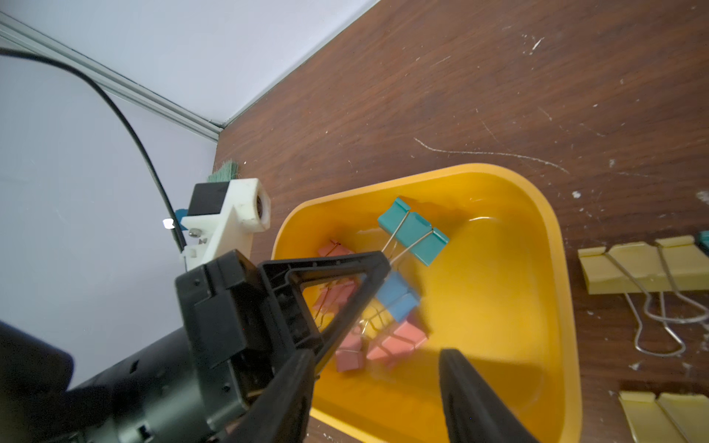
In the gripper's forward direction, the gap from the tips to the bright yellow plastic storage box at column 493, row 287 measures 0.091 m.
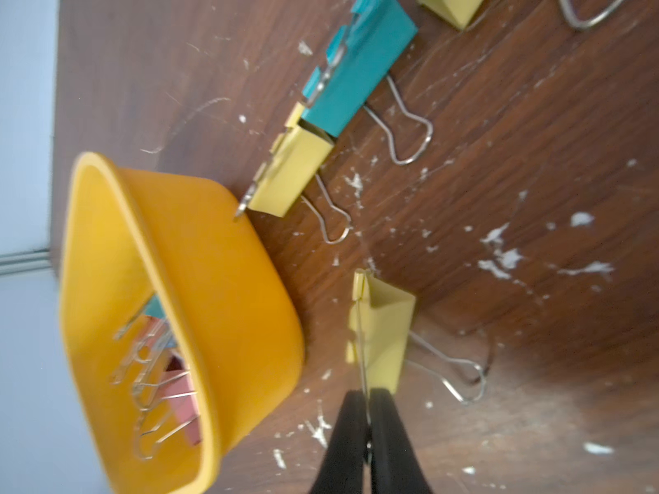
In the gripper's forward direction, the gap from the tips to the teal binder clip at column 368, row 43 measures 0.062 m.
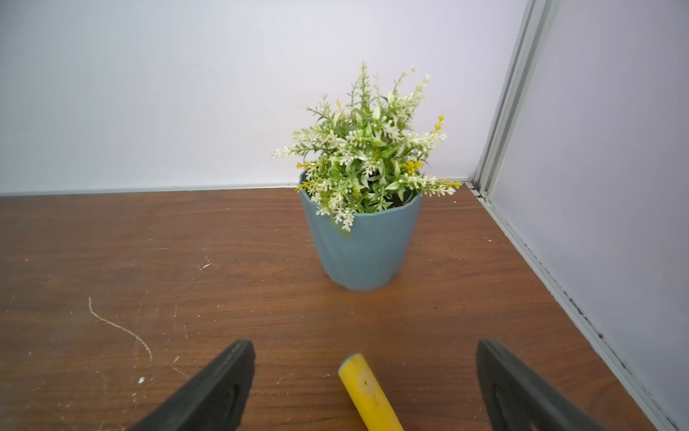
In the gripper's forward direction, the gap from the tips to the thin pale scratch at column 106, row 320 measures 0.134 m.
